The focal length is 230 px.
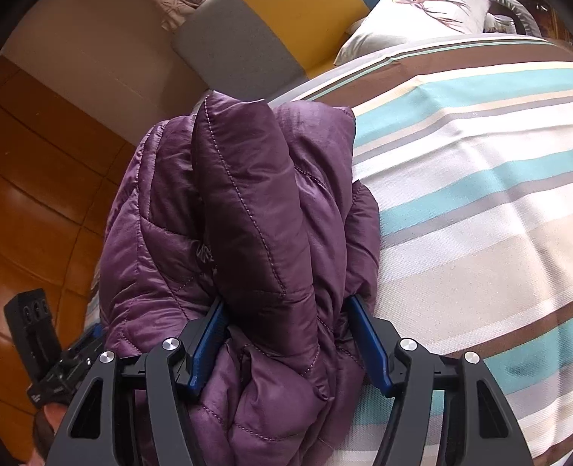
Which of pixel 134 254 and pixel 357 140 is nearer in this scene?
pixel 134 254

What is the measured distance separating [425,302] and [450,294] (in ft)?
0.04

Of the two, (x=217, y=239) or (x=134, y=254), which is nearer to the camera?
(x=217, y=239)

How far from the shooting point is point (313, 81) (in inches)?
9.78

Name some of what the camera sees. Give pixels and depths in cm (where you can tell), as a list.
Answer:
- white pillow (421,23)
- striped sheet (478,178): 9.7 cm
- jacket (251,197): 8.6 cm

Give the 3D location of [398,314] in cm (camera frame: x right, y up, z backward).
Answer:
(5.5, -4.0, -10.0)

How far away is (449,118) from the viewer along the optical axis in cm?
12.0

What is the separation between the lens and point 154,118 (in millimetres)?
1242

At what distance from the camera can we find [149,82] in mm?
1005

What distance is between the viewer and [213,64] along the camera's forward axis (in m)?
0.75

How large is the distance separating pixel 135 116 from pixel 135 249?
1.66 metres

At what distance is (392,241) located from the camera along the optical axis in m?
0.12

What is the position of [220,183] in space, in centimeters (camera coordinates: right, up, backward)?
(-2.6, 1.9, -8.7)

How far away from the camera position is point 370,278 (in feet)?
0.34

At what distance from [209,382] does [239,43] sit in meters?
1.03

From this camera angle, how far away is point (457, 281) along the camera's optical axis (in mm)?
88

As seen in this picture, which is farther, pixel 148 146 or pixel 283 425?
pixel 148 146

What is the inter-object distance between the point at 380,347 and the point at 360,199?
78mm
